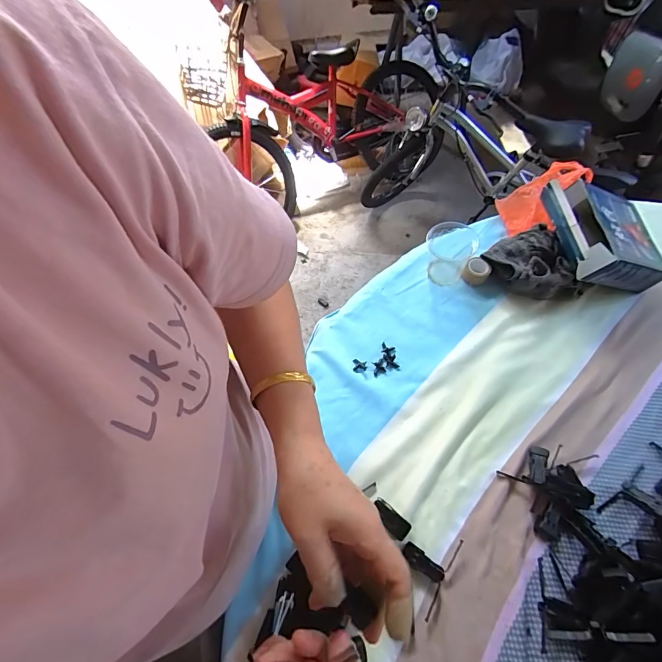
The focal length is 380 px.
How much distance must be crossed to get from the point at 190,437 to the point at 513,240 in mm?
550

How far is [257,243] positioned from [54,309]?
0.424ft

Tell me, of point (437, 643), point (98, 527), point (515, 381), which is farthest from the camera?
point (515, 381)

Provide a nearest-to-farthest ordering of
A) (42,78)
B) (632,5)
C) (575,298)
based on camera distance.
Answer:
(42,78) → (575,298) → (632,5)

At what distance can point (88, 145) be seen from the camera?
0.144 m

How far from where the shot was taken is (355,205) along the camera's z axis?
1.898 metres

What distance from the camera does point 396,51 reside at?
226.4 cm

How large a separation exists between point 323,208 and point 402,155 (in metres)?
0.543

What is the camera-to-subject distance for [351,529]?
24.4cm

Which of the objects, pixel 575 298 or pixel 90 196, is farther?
pixel 575 298

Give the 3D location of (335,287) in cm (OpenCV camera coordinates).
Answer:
(2.0, -19.5, 168.4)

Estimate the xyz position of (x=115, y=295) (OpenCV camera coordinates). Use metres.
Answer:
(-0.091, -0.015, 0.159)

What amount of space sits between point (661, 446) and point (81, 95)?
643mm

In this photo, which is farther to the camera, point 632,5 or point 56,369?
point 632,5

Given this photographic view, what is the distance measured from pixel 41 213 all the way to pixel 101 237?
0.020 metres

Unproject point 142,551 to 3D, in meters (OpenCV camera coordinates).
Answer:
(-0.093, 0.109, 0.186)

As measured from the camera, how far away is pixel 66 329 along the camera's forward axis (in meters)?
0.147

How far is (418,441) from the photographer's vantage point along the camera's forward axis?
47.3 centimetres

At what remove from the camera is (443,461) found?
0.461 meters

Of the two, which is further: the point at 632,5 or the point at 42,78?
the point at 632,5

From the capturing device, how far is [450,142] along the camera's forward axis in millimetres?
2114

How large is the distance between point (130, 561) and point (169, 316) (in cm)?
11.9

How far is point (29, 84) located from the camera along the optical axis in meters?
0.129
